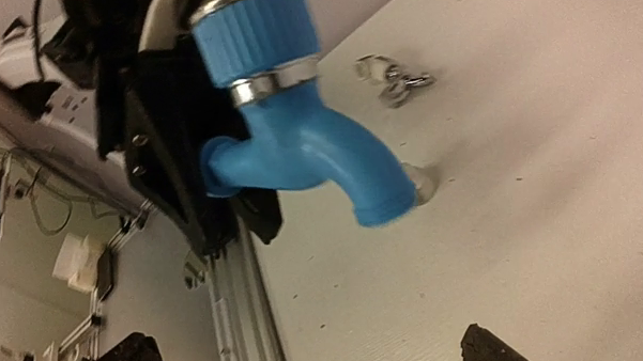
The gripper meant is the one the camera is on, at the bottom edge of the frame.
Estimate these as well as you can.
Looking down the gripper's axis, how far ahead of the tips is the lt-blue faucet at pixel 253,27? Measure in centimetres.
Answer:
4.7 centimetres.
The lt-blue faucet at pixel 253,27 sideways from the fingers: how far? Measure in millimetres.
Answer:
Left 18 millimetres.
